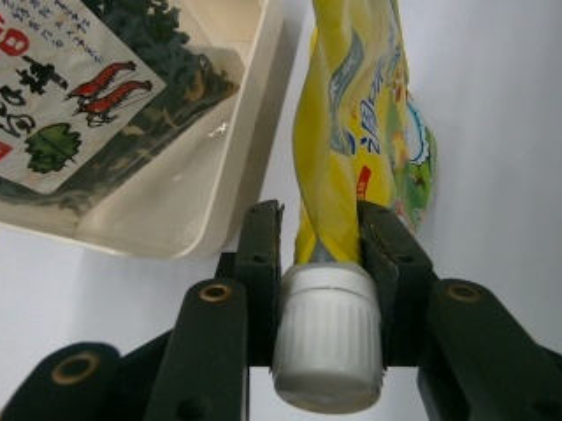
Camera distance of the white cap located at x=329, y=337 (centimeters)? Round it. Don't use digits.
seven centimetres
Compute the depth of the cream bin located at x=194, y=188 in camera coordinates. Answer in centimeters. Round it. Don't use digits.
twenty-nine centimetres
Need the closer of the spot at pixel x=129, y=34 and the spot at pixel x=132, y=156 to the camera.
the spot at pixel x=129, y=34
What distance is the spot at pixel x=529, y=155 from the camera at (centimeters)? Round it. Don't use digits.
twenty-four centimetres
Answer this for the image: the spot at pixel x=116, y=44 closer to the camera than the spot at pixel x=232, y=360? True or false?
false
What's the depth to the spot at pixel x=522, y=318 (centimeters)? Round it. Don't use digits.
twenty-two centimetres
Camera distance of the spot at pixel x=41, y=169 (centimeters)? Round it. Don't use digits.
twenty-one centimetres
